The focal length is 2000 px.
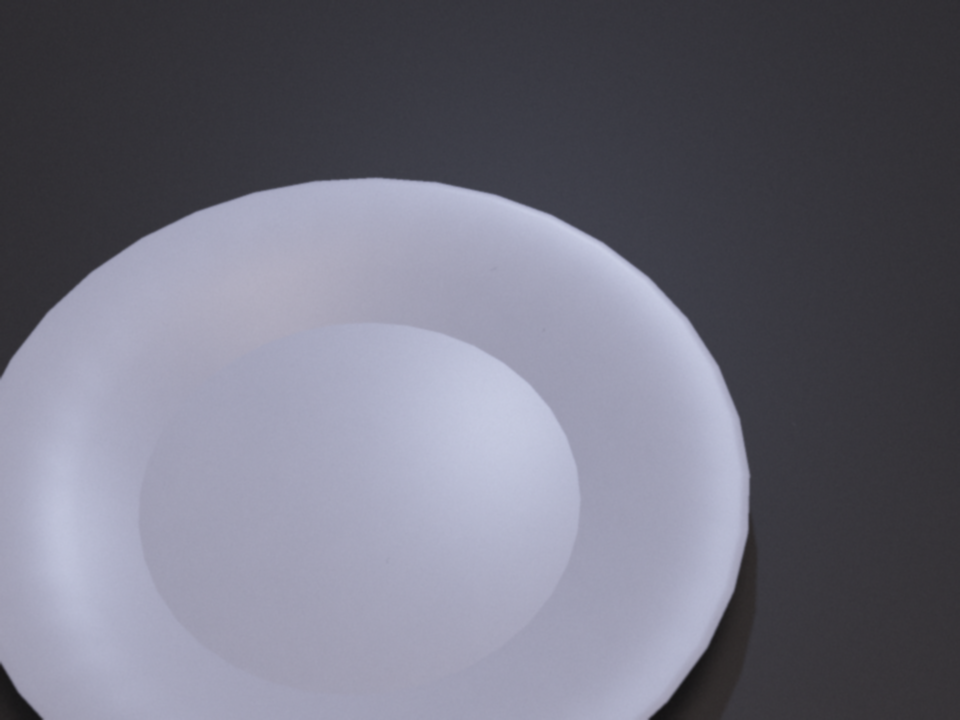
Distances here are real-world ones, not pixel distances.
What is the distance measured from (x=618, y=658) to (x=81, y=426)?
18.2cm

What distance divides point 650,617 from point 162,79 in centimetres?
28.2

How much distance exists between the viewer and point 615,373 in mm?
627

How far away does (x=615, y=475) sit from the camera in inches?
23.93

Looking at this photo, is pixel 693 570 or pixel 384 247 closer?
pixel 693 570

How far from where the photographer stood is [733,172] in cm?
69.3

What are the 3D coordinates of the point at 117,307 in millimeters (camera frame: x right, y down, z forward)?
(-116, -17, 639)

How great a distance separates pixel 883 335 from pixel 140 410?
0.24 metres

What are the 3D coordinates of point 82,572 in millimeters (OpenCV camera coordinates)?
(-116, 62, 586)

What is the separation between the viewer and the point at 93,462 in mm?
610

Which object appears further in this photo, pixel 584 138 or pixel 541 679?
pixel 584 138

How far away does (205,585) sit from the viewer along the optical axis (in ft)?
1.94

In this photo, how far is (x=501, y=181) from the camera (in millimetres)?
691

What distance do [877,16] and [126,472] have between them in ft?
1.07

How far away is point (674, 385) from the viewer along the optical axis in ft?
2.03

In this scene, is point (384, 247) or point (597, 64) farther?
point (597, 64)

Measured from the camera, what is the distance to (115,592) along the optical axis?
0.58 m
